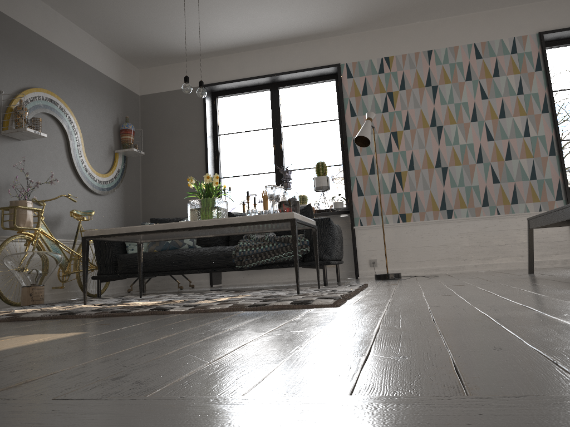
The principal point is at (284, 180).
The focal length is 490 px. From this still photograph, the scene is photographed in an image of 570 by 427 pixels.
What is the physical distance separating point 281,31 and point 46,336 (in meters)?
4.93

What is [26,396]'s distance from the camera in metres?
0.82

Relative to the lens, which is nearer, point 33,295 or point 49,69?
point 33,295

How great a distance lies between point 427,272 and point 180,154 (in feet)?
11.2

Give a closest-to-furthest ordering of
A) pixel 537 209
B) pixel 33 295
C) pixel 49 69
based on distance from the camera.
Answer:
pixel 33 295 → pixel 49 69 → pixel 537 209

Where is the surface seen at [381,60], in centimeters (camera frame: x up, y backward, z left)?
(146, -601, -117)

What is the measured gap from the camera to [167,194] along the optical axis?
6.42 metres

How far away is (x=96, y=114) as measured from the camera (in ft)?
18.8

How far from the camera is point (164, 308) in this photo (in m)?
2.40

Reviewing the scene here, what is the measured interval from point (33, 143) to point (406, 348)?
4.56 m

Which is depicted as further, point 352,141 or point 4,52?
point 352,141

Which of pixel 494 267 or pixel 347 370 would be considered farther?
pixel 494 267

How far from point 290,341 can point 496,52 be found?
17.8ft

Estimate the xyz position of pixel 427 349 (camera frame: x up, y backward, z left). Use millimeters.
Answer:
(-347, -1005, -290)

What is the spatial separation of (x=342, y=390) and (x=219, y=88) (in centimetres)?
611

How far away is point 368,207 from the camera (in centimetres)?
577

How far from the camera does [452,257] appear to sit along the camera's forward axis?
5462 millimetres

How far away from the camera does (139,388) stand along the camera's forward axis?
827mm

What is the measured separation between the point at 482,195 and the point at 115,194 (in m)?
4.27

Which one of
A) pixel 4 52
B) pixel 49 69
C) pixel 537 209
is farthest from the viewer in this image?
pixel 537 209

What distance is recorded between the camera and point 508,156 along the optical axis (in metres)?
5.49

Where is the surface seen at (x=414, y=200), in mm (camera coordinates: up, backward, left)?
(-243, -5658, -1487)

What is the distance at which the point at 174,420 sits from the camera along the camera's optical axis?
632 mm
